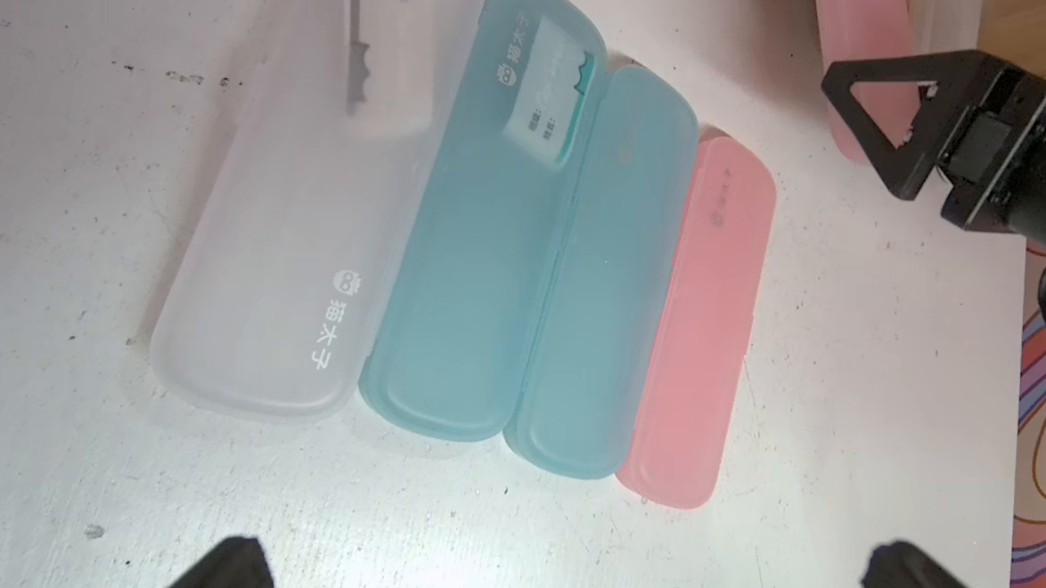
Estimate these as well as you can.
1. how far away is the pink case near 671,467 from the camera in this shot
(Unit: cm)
About 35.1 centimeters.
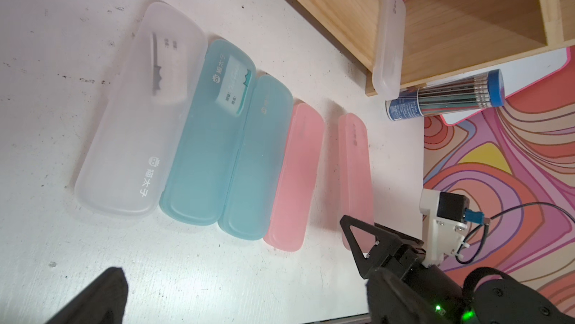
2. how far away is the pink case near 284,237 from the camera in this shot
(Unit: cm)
About 35.6 centimeters.
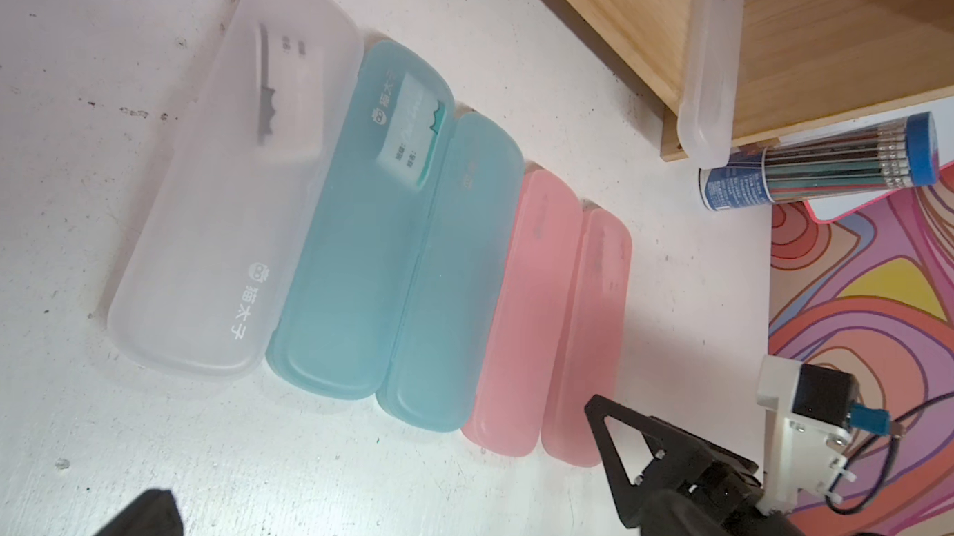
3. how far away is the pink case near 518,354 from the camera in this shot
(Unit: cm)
About 37.1 centimeters.
